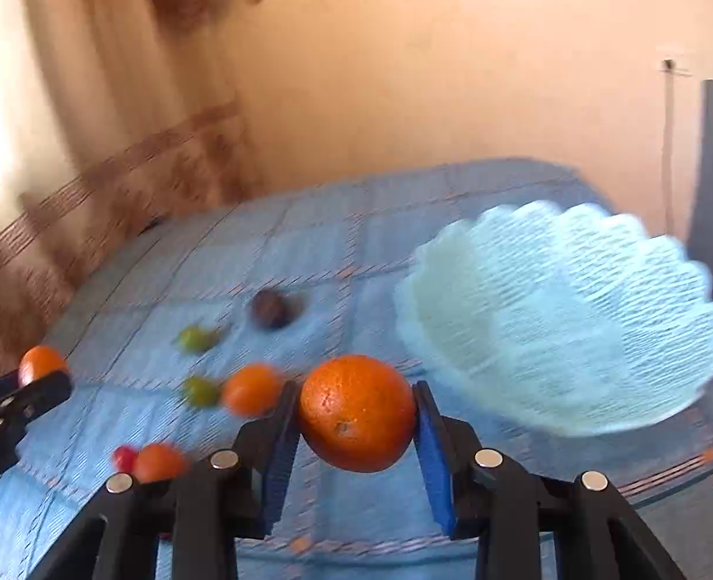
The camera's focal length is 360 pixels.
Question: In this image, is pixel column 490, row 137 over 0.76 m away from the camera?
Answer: yes

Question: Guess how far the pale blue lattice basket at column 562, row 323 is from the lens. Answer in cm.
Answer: It's 23.2 cm away.

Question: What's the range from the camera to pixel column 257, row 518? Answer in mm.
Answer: Estimated at 62 mm.

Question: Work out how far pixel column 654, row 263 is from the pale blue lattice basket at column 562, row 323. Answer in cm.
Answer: Roughly 9.2 cm.

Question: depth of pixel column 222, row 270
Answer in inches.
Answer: Roughly 16.8 in.

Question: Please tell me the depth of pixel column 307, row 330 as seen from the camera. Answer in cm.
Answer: 30.8 cm from the camera.

